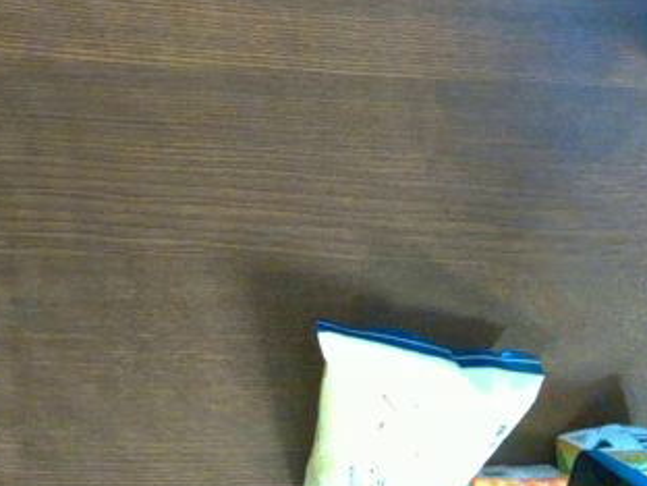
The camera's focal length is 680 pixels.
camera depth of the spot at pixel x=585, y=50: 42 cm
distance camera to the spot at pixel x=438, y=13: 40 cm
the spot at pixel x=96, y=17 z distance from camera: 36 cm
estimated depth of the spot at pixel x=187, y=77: 37 cm
